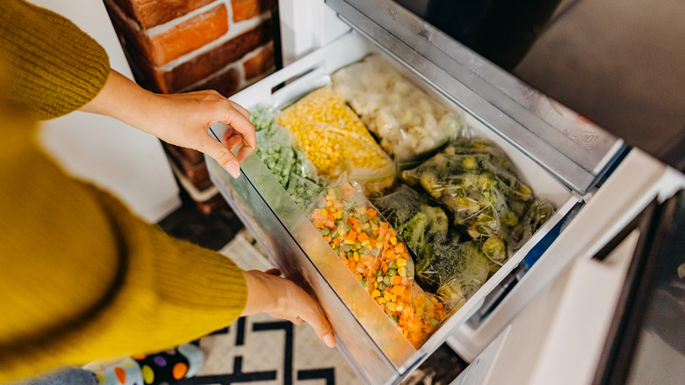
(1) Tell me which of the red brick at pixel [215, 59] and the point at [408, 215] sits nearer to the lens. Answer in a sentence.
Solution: Depth-wise, of the red brick at pixel [215, 59] and the point at [408, 215], the nearer is the point at [408, 215].
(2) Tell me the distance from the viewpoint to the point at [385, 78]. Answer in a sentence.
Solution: Measured from the camera, the point at [385, 78] is 91.0 centimeters away.
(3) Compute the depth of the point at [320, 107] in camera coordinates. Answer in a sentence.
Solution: The range from the camera to the point at [320, 107] is 85.8 centimeters.
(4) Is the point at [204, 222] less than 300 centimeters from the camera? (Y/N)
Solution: Y
